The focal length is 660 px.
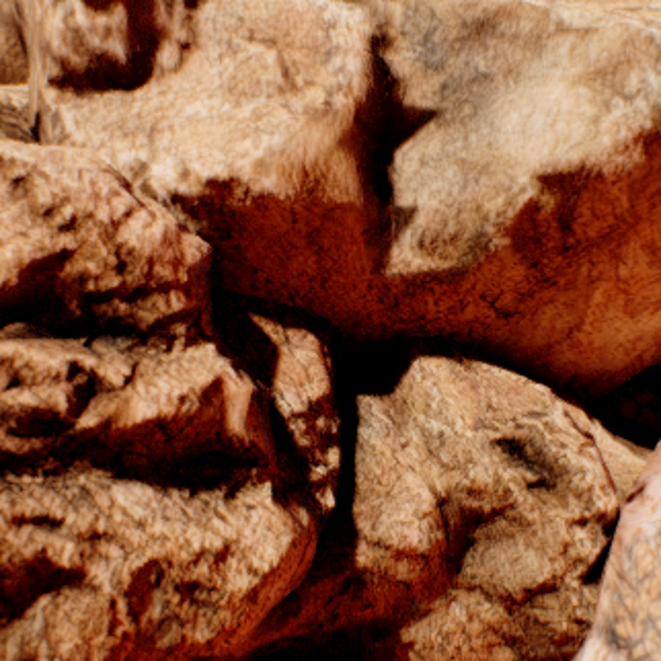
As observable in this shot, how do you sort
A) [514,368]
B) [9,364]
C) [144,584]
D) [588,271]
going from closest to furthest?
[9,364] → [144,584] → [588,271] → [514,368]

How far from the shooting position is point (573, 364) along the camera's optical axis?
32.3ft

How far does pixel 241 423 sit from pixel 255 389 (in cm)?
52

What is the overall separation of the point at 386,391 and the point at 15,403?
4.68m

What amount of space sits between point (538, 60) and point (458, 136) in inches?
48.8

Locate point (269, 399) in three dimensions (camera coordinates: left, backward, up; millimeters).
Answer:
(711, -8186, -831)

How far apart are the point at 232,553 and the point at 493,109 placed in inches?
230

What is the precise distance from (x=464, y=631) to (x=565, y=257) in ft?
18.2

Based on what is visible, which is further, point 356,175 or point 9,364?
point 356,175

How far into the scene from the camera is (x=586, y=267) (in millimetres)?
8286

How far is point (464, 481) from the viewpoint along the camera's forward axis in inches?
345

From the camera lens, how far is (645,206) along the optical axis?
736cm

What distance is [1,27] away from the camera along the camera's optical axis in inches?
385

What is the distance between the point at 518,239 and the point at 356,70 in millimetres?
2811

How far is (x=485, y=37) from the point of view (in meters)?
7.64

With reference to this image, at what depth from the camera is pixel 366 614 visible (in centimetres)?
980

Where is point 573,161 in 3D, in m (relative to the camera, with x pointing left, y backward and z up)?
(-2.76, -7.17, 1.92)

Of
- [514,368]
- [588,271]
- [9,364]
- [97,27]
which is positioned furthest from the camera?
[514,368]

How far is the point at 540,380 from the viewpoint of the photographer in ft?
33.6

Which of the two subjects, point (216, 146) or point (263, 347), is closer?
point (216, 146)

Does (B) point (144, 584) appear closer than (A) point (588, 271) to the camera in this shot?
Yes

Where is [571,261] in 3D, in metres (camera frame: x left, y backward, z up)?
(-3.12, -8.21, 0.90)

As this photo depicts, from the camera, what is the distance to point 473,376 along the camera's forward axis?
9.20 meters
